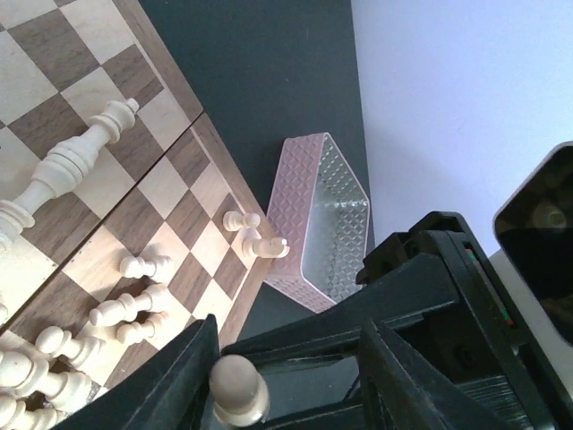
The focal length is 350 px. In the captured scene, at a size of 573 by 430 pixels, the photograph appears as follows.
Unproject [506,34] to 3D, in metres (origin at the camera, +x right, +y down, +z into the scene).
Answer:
(0.370, -0.310, 0.590)

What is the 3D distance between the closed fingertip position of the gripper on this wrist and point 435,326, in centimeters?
5.7

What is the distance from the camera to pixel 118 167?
0.19 m

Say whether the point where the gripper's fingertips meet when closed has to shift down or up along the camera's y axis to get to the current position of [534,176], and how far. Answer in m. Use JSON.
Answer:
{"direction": "up", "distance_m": 0.043}

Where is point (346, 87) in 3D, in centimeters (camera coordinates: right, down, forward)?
(10.2, -22.6, 60.9)

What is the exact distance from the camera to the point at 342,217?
0.53 metres

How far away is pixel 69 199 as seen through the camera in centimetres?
17.0

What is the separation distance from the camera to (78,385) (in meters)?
0.16

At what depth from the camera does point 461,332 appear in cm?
11.4

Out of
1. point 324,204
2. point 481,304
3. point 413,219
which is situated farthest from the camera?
point 413,219

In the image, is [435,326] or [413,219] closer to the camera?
[435,326]

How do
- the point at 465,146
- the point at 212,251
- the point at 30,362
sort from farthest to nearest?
the point at 465,146, the point at 212,251, the point at 30,362

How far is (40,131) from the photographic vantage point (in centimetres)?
16.1

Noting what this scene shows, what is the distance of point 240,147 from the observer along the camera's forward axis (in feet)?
1.09

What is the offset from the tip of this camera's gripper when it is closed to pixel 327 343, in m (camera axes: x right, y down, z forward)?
(0.011, 0.004, 0.007)

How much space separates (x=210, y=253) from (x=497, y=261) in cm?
18.4

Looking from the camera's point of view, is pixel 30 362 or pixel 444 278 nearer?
pixel 444 278

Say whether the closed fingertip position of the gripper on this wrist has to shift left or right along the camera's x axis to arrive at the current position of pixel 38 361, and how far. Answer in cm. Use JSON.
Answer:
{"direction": "left", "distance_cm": 10.7}

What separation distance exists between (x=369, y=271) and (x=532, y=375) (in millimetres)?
74

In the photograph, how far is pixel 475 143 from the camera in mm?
634

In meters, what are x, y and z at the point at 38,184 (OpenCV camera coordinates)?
(-0.106, -0.014, 0.148)

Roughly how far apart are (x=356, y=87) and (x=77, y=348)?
24.60 inches

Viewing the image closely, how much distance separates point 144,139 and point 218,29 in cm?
16.0

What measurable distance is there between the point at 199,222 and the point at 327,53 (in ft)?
1.35

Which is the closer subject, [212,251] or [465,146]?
[212,251]

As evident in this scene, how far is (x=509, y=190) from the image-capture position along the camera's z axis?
619mm

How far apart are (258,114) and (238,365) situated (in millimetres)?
311
